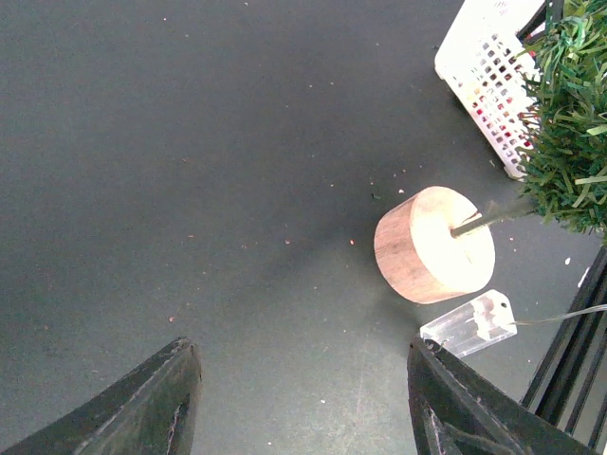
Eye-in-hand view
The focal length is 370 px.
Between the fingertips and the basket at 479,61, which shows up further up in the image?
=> The basket at 479,61.
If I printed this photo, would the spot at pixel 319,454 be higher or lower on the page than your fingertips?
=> Lower.
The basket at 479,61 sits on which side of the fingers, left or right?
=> right
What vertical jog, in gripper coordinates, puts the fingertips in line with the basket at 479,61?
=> 0.064 meters up.
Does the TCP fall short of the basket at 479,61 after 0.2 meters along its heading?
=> Yes.
